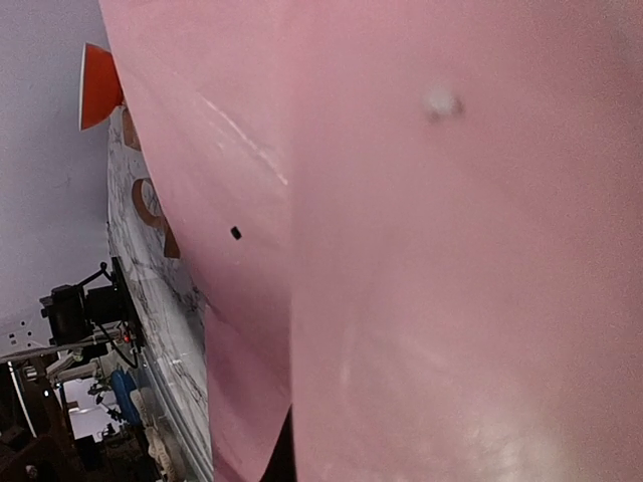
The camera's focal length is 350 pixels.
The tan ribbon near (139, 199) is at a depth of 316 mm.
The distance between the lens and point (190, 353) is 245 mm.
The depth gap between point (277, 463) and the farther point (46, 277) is 548 mm.
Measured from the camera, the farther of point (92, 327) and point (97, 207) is point (97, 207).
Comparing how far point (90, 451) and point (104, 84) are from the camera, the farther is point (90, 451).
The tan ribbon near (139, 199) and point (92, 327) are 307 mm apart.
